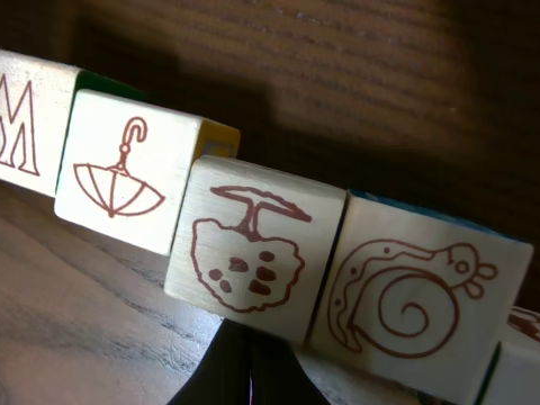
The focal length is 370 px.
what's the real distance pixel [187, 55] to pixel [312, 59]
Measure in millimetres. about 34 mm
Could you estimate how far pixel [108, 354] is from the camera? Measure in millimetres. about 113 mm
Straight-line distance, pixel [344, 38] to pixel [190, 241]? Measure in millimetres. about 62 mm
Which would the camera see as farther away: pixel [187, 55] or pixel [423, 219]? pixel [187, 55]
